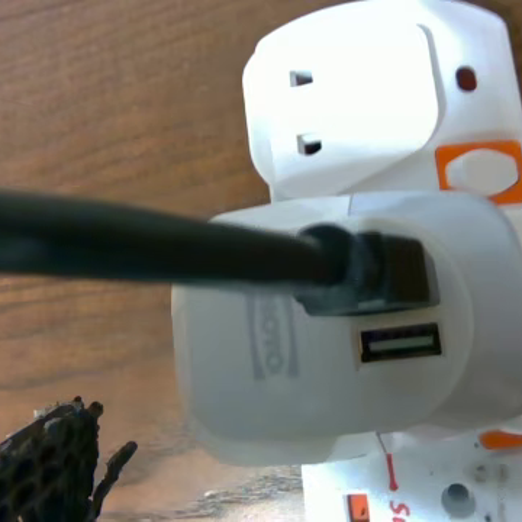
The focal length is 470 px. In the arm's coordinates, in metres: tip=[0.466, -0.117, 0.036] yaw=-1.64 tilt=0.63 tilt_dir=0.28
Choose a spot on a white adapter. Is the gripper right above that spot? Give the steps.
White adapter: at (300, 383)
Where the gripper would land: (306, 431)
Gap right in the picture ≈ 0.003 m
Gap up in the picture ≈ 0.010 m
Picture right, in the arm's axes = (cos(yaw), sin(yaw)) = (cos(-1.64), sin(-1.64)) = (-0.069, -0.998)
Picture up, in the arm's axes = (-sin(yaw), cos(yaw)) = (0.998, -0.069)
Move = gap right × picture right + gap up × picture up = 0.003 × (-0.069, -0.998) + 0.010 × (0.998, -0.069) = (0.010, -0.004) m
Target = tip + move = (0.466, -0.117) + (0.010, -0.004) = (0.476, -0.121) m
Distance to move = √(0.010² + (-0.004)²) = 0.011 m
Lined up (within 0.02 m)? 0.011 < 0.02, so yes
